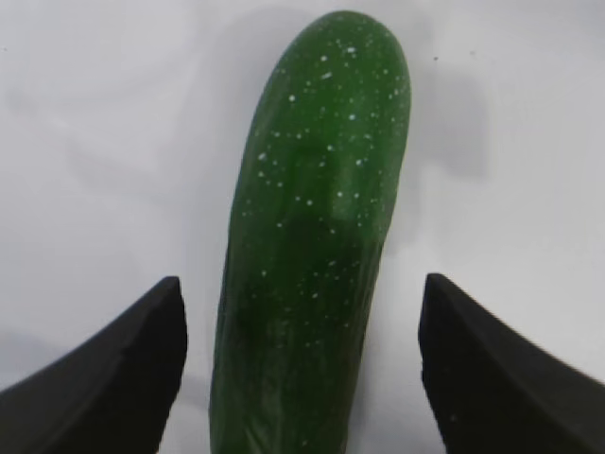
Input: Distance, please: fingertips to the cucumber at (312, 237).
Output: Roughly 19mm.
